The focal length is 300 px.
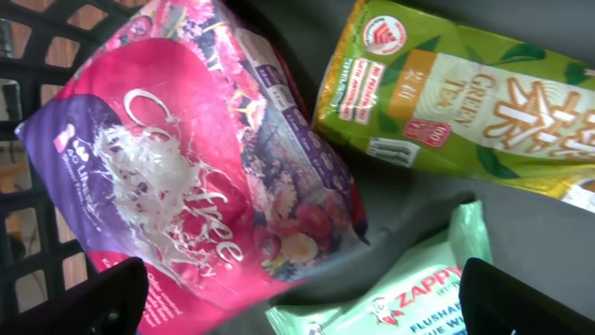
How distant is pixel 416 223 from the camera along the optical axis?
0.156 metres

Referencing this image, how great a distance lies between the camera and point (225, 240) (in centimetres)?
11.7

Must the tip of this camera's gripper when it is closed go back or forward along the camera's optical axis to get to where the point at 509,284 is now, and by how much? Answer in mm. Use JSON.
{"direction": "back", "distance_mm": 24}

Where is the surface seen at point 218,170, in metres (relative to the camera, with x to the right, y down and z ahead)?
(-0.030, 0.001, 0.113)

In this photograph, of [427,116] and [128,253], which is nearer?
[427,116]

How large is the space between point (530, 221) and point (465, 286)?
0.088 metres

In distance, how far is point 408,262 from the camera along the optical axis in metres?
0.141

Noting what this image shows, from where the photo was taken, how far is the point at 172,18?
0.114 m

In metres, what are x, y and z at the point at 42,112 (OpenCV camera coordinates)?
(-0.113, -0.025, 0.132)

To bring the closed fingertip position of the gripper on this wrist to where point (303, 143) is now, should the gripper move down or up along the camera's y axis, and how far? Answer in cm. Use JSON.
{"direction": "up", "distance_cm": 4.3}

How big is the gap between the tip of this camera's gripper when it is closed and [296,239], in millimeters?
20

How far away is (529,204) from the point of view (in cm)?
14.3

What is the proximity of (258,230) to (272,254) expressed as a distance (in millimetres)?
11

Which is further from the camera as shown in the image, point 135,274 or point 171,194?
point 171,194

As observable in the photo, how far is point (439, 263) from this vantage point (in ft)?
0.438

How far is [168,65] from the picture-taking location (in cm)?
11.5

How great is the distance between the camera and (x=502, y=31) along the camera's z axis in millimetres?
130

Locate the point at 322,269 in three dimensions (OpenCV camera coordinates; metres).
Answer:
(0.009, 0.040, 0.119)

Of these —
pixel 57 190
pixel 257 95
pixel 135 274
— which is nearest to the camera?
pixel 135 274

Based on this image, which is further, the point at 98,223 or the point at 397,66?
the point at 98,223

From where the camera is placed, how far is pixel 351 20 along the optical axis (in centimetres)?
11.4

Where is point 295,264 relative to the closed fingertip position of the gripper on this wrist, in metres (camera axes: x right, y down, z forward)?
(0.000, 0.003, 0.021)

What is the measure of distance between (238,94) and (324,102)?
0.034m

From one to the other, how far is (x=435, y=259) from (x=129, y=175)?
13.5 cm

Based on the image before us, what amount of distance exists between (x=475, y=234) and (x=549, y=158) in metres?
0.053

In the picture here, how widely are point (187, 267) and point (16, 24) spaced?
13.6 centimetres

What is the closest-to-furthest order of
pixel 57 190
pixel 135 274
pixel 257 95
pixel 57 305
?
pixel 57 305, pixel 135 274, pixel 257 95, pixel 57 190
